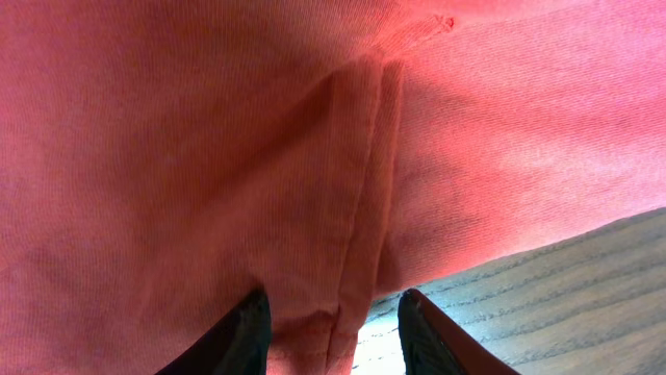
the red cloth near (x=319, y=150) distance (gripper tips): 1.7 inches
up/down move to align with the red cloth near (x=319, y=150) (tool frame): up: 1.6 inches
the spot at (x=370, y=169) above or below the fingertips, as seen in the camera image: above
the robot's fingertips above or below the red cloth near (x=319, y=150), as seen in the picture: below
